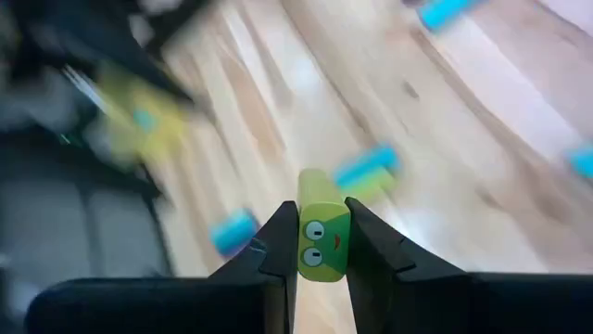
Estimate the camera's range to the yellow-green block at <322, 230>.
About 0.09 m
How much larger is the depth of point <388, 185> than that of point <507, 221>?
About 0.06 m
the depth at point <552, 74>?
About 0.29 m
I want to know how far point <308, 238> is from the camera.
About 0.09 m
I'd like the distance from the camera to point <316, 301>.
About 0.36 m
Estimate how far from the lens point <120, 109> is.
About 0.60 m
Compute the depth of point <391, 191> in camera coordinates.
About 0.34 m
